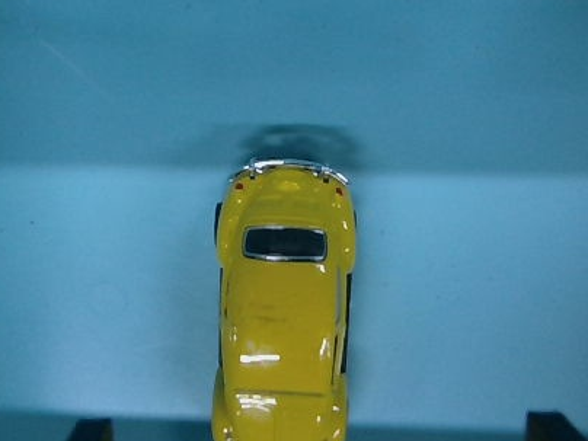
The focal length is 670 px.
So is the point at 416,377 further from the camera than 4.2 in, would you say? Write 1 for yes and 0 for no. 1
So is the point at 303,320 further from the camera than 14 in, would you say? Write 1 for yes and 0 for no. 0
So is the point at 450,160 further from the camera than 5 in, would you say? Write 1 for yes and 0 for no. 1
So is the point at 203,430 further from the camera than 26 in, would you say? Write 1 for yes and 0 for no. 0
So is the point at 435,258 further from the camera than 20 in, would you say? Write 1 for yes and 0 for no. 0
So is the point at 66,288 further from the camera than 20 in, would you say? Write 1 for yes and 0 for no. 0
